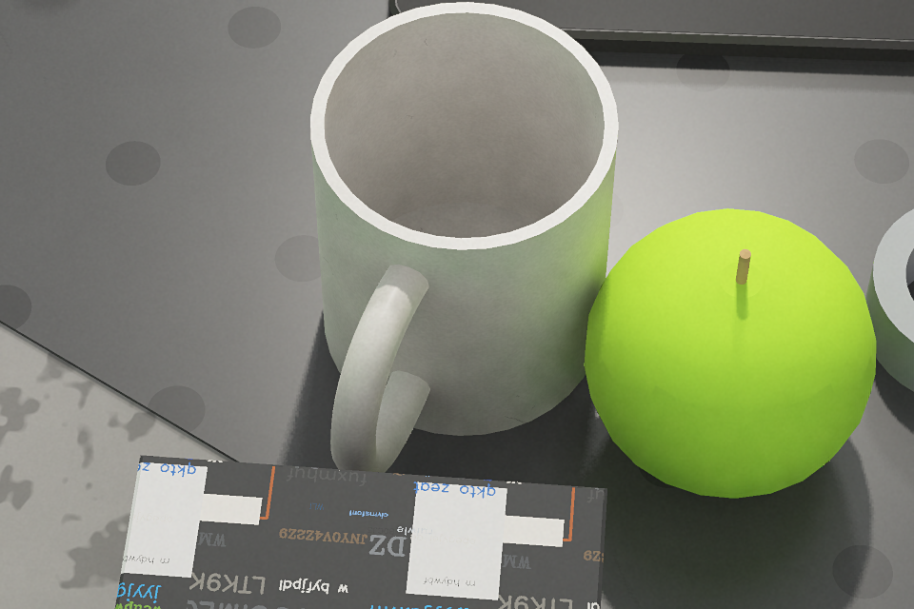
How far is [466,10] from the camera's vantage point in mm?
625

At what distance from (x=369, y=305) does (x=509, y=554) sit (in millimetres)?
65

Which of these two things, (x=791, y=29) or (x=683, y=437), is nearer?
(x=683, y=437)

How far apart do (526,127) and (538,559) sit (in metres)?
0.129

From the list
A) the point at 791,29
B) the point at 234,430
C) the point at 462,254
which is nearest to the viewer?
the point at 462,254

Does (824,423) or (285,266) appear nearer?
(824,423)

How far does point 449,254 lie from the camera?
1.940ft

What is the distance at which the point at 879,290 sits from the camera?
655 mm

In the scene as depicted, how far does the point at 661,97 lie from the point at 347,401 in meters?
0.158

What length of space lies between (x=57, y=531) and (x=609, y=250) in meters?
0.151

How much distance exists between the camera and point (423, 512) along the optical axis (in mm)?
570

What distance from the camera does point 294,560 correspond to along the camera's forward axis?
0.564m

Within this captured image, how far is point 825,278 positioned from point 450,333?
3.29 inches

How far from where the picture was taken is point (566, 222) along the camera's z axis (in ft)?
1.952

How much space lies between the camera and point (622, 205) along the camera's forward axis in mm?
691

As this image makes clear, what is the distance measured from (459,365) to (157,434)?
7.8cm

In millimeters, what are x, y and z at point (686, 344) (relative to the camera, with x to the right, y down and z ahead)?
(50, 9, 602)

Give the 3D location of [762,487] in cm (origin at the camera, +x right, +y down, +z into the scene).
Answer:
(6.8, 4.1, 61.9)

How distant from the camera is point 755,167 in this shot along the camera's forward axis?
2.288 ft

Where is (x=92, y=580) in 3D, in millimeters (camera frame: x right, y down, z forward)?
(-83, 63, 635)

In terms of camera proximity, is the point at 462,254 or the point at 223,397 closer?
the point at 462,254

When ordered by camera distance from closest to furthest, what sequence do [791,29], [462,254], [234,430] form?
1. [462,254]
2. [234,430]
3. [791,29]

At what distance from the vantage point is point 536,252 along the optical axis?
59.7cm
